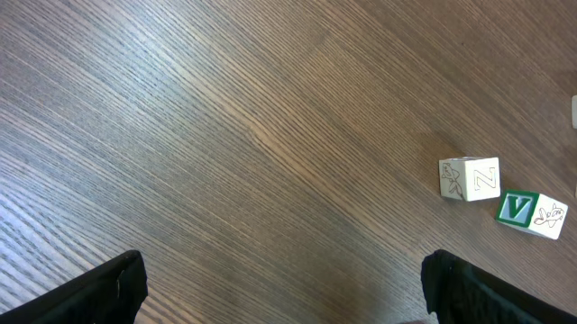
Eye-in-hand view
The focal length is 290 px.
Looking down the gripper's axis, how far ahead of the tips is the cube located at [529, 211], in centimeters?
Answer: Roughly 11.5 cm.
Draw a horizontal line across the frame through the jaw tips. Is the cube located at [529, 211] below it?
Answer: No.
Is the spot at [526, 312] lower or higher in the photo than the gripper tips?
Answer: In the photo, the spot at [526, 312] appears lower than the gripper tips.
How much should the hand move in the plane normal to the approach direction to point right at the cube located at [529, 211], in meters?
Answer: It's 0.187 m right and 0.062 m down.
